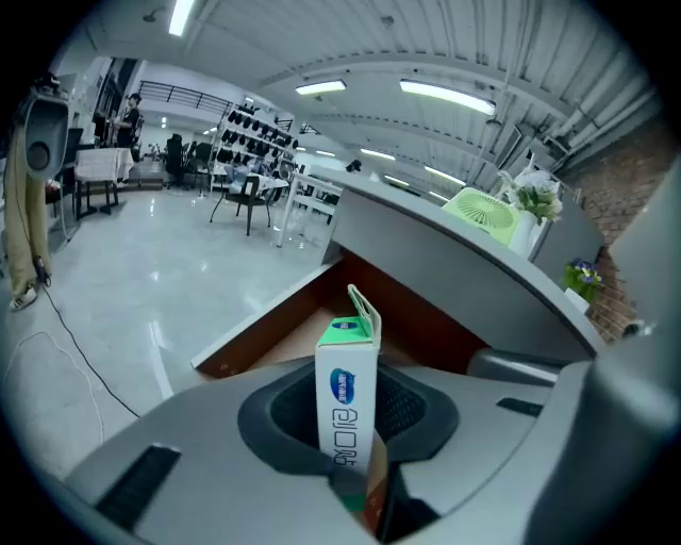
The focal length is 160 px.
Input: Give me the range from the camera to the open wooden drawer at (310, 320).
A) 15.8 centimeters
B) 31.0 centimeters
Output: B)
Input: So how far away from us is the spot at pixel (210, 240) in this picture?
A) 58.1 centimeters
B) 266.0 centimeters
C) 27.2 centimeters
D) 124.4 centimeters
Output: D)
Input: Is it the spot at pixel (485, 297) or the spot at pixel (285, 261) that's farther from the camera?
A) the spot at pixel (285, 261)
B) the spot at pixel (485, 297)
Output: A)
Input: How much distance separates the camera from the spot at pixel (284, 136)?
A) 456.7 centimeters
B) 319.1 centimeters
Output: B)
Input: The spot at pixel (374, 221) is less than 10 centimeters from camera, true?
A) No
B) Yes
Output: A)
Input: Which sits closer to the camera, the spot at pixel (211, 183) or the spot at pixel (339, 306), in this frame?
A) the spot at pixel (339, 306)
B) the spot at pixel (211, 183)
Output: A)
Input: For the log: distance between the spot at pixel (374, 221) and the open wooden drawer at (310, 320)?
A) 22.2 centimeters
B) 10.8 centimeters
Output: A)
